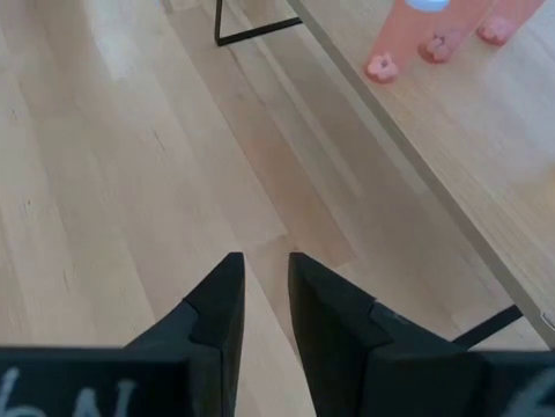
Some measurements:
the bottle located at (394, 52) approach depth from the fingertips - 16.1 centimetres.
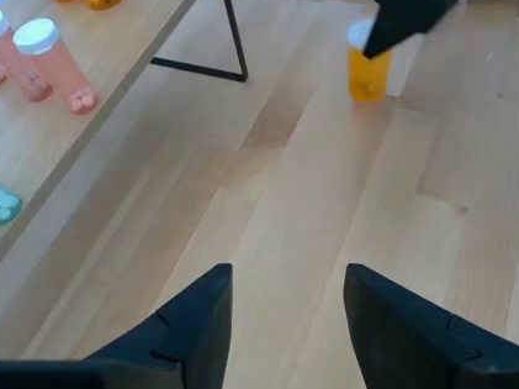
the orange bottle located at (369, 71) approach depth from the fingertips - 32.9 centimetres.
